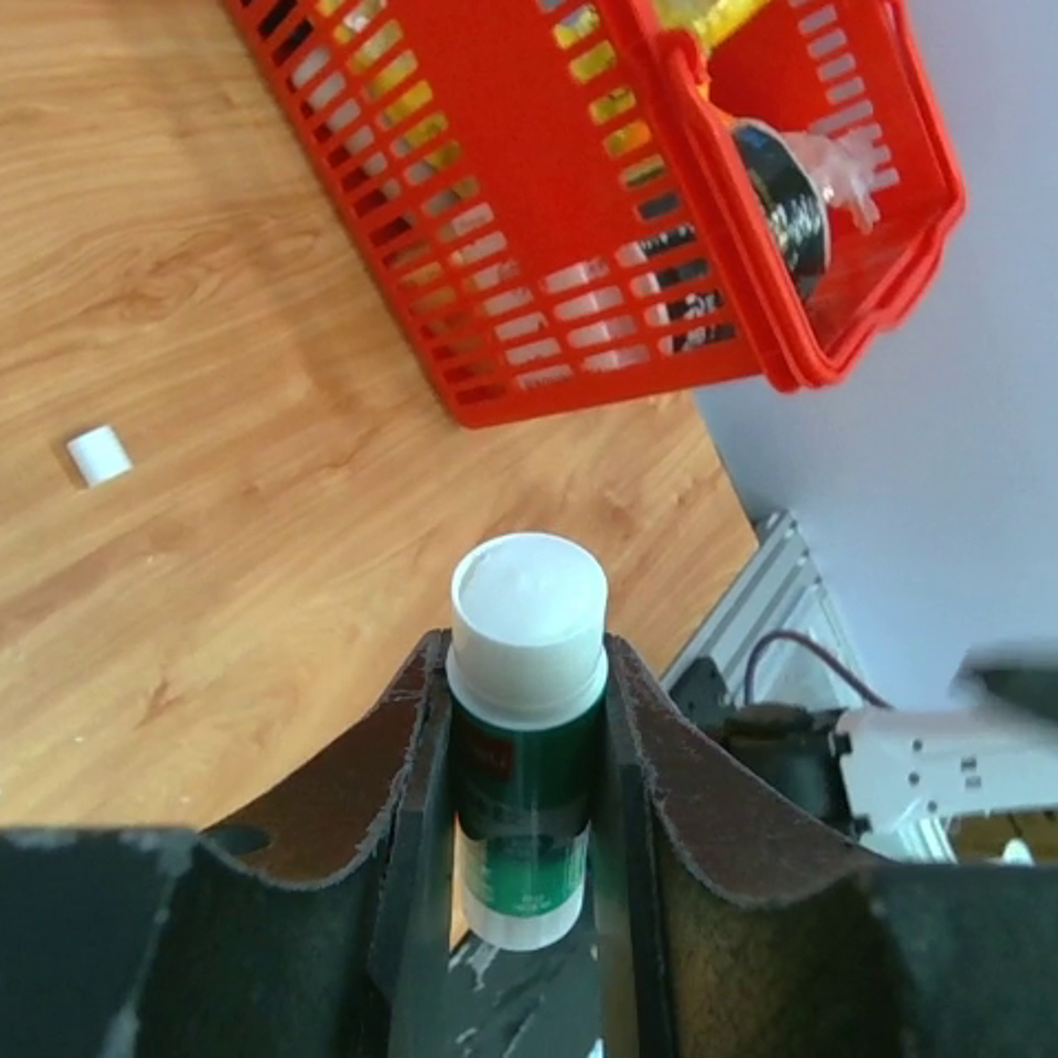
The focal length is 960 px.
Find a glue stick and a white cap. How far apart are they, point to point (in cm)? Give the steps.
Glue stick: at (530, 666), depth: about 10.6 cm
White cap: at (530, 589), depth: about 10.6 cm
Gap across the image: about 0.9 cm
Depth gap = 10.6 - 10.6 = 0.0 cm
Straight-line distance = sqrt(gap across the image^2 + depth gap^2) = sqrt(0.9^2 + 0.0^2) = 0.9 cm
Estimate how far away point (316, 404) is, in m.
0.508
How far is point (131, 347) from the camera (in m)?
0.437
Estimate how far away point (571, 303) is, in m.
0.473
